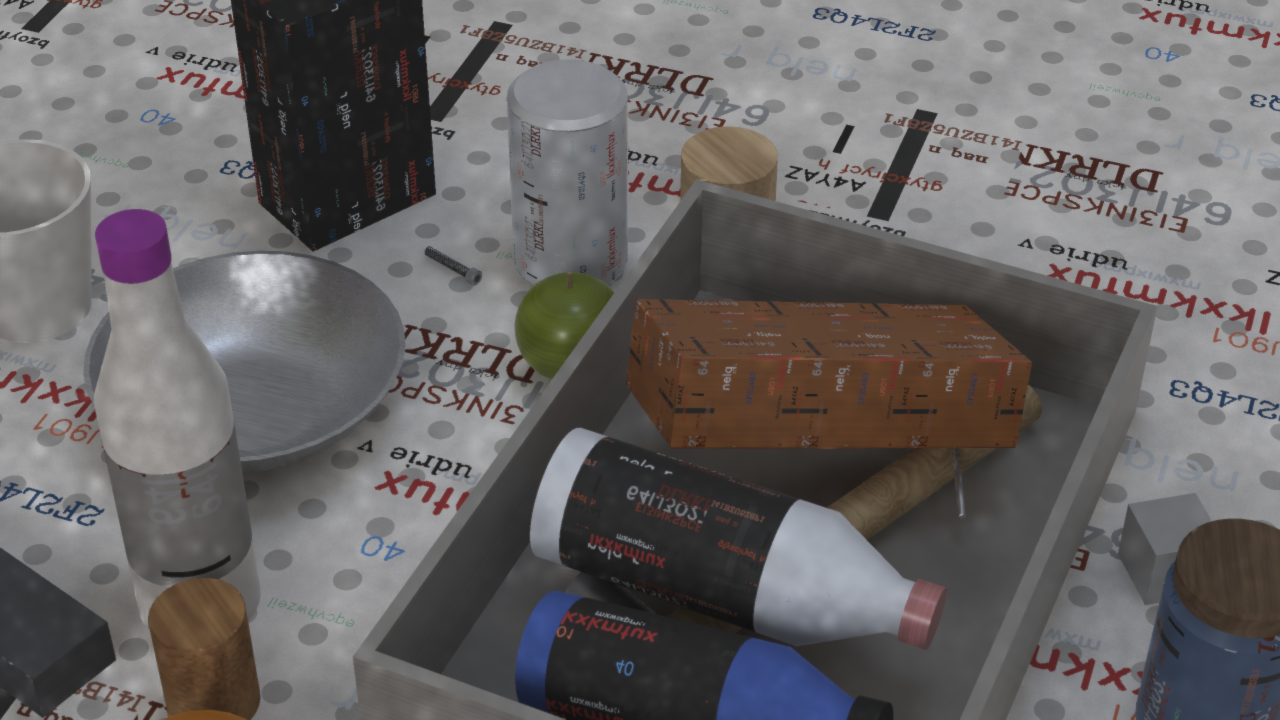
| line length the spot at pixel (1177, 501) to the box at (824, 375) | 19.1 cm |
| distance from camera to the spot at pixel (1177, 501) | 111.0 cm |
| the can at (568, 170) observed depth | 121.9 cm |
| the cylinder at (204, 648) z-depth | 100.2 cm |
